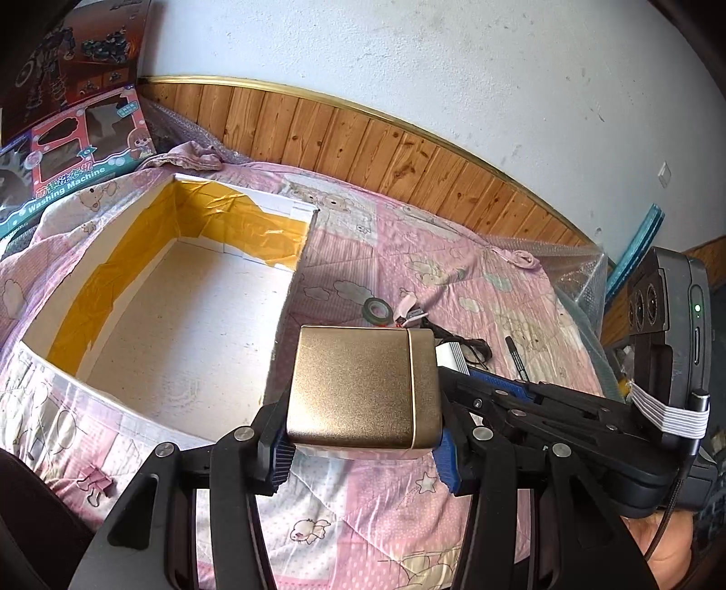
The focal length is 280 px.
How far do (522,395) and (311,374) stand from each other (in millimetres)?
128

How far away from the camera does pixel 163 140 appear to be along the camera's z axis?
19.83 inches

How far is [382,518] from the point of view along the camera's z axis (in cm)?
22.8

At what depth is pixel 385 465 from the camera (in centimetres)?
27.1

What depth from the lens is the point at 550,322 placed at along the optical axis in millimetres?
652

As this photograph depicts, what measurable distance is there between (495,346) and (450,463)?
476 mm

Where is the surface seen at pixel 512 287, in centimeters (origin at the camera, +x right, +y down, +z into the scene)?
(41.5, -5.6, 69.4)

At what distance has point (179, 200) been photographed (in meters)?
0.324

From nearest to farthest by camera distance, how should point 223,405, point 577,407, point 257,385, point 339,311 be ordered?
1. point 577,407
2. point 223,405
3. point 257,385
4. point 339,311

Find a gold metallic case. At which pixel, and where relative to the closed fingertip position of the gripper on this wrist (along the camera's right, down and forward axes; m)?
(363, 390), offset (0.001, -0.007, -0.041)

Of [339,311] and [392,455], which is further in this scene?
[339,311]

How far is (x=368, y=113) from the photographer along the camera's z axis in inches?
22.13

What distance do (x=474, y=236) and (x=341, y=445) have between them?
0.840 meters

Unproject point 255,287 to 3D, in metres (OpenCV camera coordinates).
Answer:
(-0.153, -0.029, 0.377)

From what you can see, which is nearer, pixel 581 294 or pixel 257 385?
pixel 257 385

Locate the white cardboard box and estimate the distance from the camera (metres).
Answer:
(149,313), 0.282 metres

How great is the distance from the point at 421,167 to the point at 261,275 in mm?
522

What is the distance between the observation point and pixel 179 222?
35.0cm

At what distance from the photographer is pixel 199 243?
0.377 m
